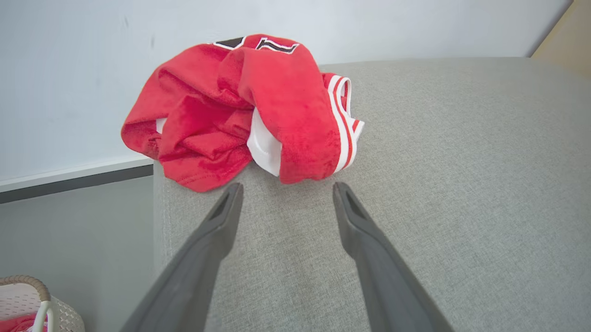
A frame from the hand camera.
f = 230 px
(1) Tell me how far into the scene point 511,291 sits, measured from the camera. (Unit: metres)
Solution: 0.148 m
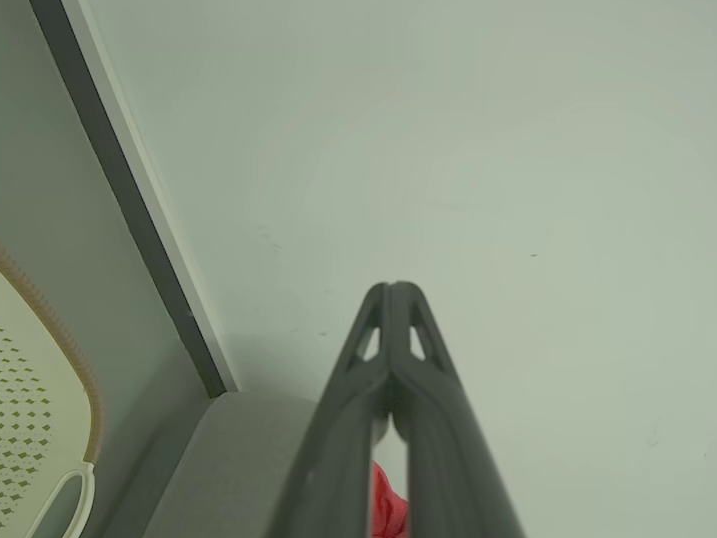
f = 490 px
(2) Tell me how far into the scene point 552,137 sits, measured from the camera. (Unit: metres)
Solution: 0.576 m
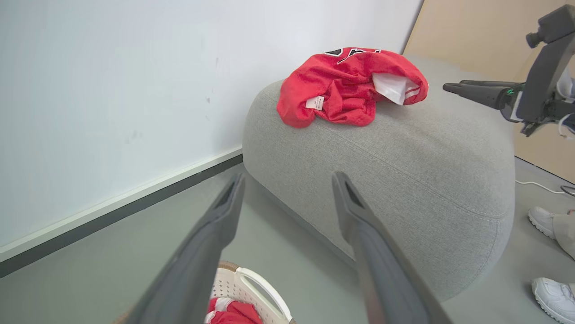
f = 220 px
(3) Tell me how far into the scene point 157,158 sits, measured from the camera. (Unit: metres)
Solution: 0.523 m
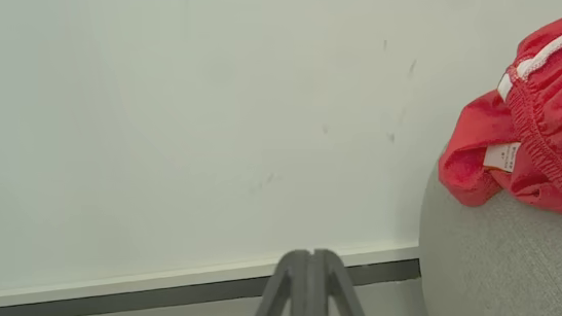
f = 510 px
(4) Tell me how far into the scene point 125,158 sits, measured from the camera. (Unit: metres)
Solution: 0.743 m
